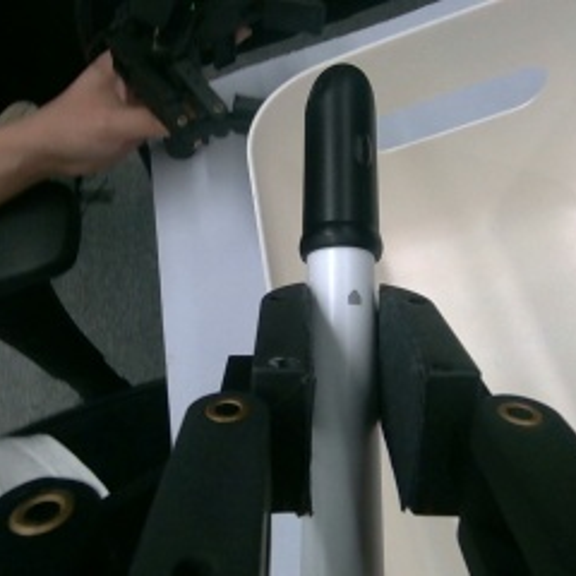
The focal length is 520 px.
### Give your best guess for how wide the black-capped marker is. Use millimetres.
~15 mm.

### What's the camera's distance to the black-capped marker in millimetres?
~102 mm.

